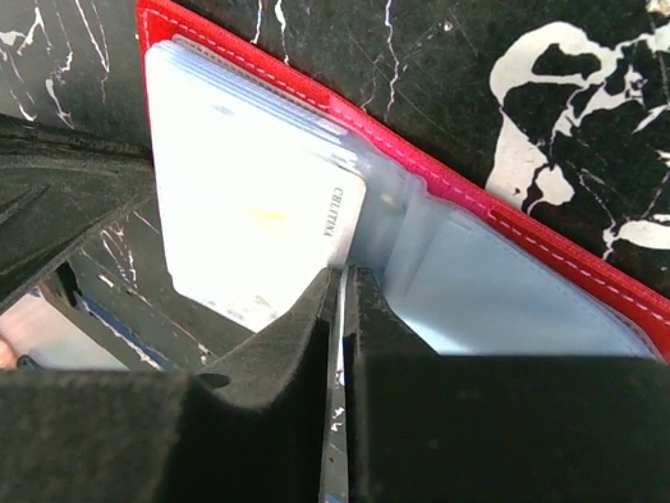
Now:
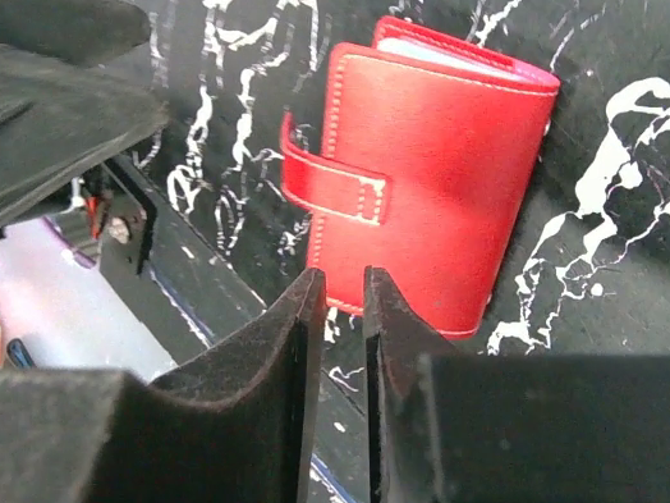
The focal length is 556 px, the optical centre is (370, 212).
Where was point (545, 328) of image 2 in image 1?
hidden
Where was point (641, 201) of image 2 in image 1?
[580, 223]
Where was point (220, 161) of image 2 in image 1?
hidden
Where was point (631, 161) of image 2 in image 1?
[549, 165]
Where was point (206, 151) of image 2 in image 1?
hidden
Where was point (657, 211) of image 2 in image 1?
[609, 237]
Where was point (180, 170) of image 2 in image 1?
hidden
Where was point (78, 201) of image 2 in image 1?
out of view
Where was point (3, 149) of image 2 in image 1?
moved
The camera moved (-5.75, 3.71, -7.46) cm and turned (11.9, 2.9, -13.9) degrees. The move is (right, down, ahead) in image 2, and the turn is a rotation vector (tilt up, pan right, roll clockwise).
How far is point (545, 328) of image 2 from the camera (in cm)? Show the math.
In image 1: hidden, so can't triangulate
Depth ≈ 21.5 cm
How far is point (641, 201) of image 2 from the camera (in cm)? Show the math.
In image 1: (580, 223)
Lens distortion: small
With the camera's turn undone = (580, 223) rotated by (-11.9, -2.9, 13.9) degrees = (532, 387)
Shift in y = 387 − 201 = 186 px
Pixels from centre = 387 − 212 = 175 px
Depth = (focal length × move down − pixels from centre × move ahead) / shift = (556 × 3.71 − 175 × (-7.46)) / 186 = (2062.76 − (-1305.5)) / 186 = 3368.26 / 186 = 18.1 cm
